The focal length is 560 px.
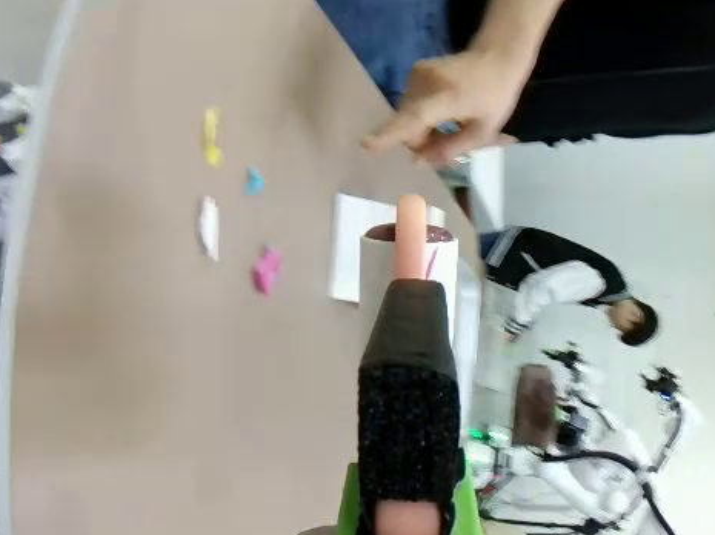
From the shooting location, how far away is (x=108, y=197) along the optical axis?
270 millimetres

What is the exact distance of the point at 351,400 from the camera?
0.589m

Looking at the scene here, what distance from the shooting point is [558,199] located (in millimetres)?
3955

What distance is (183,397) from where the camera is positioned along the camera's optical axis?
1.081 ft

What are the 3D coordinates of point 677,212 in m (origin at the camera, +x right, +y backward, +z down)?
(2.275, -3.532, -0.429)

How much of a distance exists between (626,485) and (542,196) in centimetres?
314.7

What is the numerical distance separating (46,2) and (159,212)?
1.169m

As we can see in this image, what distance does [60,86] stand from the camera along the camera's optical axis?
0.767ft

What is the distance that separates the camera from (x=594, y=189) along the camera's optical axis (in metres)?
3.861

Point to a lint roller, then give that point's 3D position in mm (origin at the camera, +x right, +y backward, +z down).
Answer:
(408, 377), at (9, -97, 19)

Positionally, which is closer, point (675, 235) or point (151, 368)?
point (151, 368)

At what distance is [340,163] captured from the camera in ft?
1.837

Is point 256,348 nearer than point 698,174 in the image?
Yes

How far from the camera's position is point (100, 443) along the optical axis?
261 millimetres

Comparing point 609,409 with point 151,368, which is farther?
point 609,409

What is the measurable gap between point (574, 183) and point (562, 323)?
1.040m

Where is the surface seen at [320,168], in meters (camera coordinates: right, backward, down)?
(-0.034, -0.514, -0.092)

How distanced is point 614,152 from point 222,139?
351.5cm
